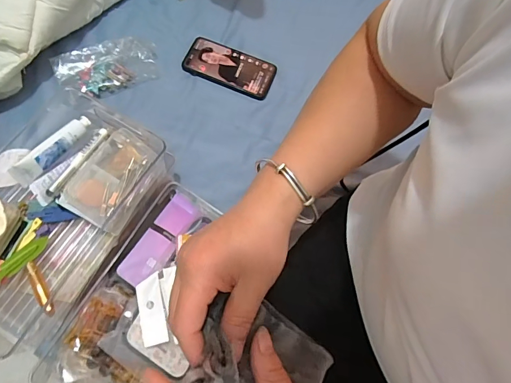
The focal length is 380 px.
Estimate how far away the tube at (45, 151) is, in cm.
46.6
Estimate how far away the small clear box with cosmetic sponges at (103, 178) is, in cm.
46.2
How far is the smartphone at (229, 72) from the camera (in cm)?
63.5
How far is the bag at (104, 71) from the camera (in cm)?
60.7
